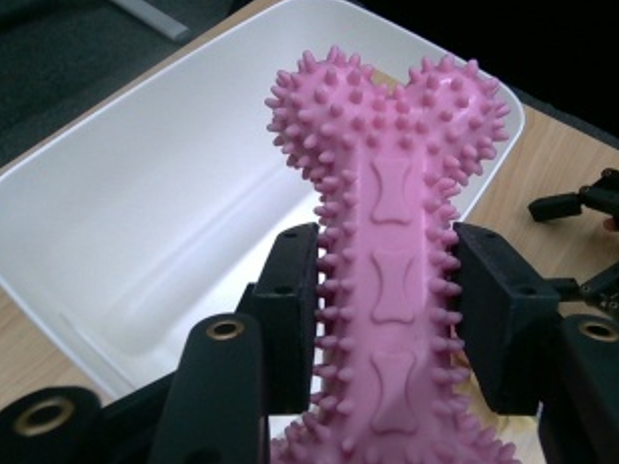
What's the distance to the white bin at <107, 213> from the camera position? -> 278 mm
What's the distance to the spot at pixel <305, 27> from the camera position? -> 312 mm
What's the distance to the spot at pixel <405, 291> from the camera position? -> 80 mm
What's the distance to the pink spiky bone at <389, 255> from the camera position? -> 82 mm
